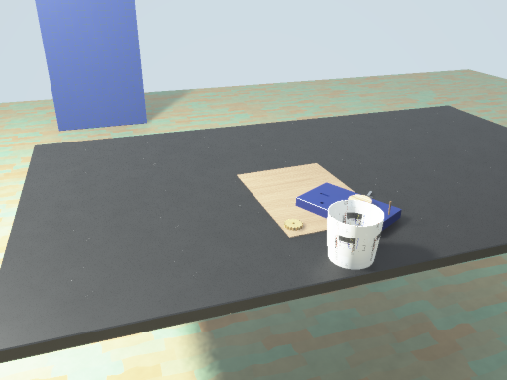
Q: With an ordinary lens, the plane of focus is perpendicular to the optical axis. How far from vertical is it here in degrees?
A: 26 degrees
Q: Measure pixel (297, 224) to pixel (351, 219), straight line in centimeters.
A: 13.1 centimeters
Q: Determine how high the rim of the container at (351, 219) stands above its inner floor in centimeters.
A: 10.0 centimeters
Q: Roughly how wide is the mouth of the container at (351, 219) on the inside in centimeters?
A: 10.6 centimeters
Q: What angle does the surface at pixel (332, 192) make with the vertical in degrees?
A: 90 degrees
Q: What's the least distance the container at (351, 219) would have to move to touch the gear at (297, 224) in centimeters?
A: 9.1 centimeters
